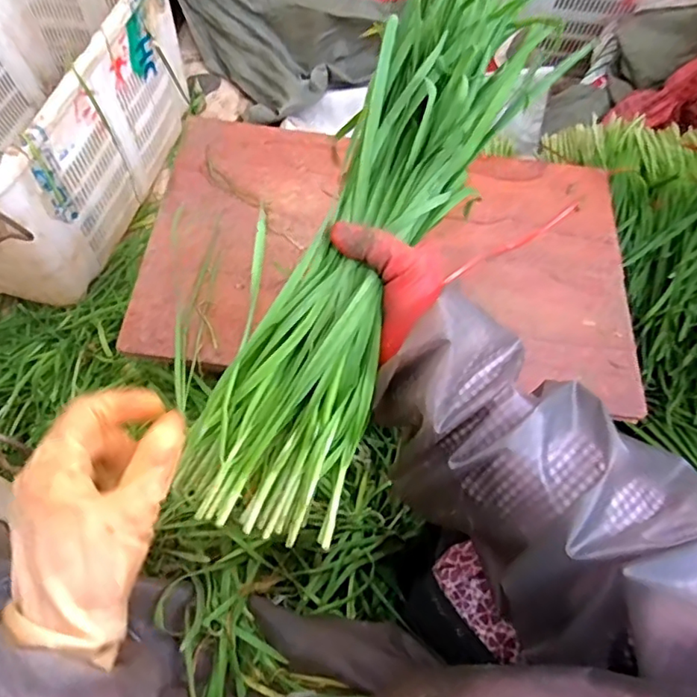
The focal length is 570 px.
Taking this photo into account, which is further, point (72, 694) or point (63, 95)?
point (63, 95)

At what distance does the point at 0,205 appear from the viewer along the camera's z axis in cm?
77.2

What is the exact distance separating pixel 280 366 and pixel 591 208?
1.971 ft

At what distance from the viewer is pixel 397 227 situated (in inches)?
15.51

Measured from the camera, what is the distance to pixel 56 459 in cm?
27.9

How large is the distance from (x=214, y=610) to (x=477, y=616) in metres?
0.217

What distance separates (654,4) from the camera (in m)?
1.366

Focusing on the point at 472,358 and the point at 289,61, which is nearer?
the point at 472,358

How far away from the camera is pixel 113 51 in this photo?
3.147 feet

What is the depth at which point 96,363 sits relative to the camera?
86.3cm

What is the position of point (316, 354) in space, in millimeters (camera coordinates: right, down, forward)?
(-22, 4, 371)

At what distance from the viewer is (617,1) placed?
1384 mm

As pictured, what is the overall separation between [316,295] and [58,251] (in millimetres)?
753

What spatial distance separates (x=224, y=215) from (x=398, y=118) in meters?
0.382

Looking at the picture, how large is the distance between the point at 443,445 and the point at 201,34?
1366 mm

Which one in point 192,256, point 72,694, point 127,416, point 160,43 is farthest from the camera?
point 160,43

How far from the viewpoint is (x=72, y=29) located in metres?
1.311

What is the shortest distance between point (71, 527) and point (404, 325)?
0.764ft

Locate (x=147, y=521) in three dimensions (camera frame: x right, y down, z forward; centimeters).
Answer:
(-10.6, 9.1, 28.8)

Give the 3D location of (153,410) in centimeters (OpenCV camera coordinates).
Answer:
(-11.8, 3.8, 33.3)

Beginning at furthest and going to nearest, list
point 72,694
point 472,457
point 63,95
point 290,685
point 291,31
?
point 291,31, point 63,95, point 290,685, point 472,457, point 72,694

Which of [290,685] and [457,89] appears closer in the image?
[457,89]

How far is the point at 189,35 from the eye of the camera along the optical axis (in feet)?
4.570
